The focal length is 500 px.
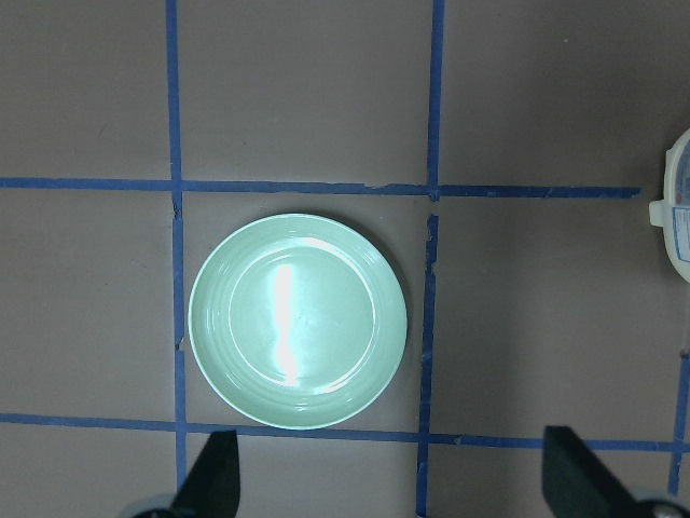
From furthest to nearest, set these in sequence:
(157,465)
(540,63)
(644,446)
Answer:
(157,465)
(644,446)
(540,63)

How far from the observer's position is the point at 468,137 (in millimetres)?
456

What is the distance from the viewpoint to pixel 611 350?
47.3 centimetres

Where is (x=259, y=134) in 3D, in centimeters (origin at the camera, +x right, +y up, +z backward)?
(-8.5, 11.6, -46.6)

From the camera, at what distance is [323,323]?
481mm

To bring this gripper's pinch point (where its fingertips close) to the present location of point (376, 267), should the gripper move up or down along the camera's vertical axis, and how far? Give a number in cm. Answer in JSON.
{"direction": "up", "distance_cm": 5.0}

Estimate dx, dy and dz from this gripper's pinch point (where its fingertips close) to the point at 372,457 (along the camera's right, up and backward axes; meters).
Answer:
(0.011, -0.140, -0.338)

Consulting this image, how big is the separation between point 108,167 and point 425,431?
40.0cm

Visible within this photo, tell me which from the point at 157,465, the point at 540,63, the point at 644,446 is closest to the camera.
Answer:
the point at 540,63

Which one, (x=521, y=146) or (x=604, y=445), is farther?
(x=604, y=445)

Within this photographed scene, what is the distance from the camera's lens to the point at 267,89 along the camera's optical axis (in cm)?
46.1

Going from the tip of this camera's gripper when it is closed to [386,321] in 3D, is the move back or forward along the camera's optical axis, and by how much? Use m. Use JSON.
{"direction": "forward", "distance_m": 0.314}

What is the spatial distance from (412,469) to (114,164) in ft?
1.367

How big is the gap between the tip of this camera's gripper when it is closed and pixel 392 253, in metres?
0.320

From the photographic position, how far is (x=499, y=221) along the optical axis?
46.4 centimetres

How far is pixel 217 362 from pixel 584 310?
354 mm

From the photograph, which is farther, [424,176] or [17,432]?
[17,432]

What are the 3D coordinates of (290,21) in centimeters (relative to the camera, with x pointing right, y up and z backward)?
(-5.4, 21.5, -45.3)

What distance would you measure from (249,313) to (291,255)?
0.232 feet

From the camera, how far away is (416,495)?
50.1cm

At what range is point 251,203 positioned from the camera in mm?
474

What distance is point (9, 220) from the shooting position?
0.490m

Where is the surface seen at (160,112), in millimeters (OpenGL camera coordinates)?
(-178, 137, -469)

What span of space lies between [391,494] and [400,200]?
0.295 metres

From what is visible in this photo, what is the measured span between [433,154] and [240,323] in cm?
24.4

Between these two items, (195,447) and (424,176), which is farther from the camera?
(195,447)

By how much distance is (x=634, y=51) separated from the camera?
0.440 metres
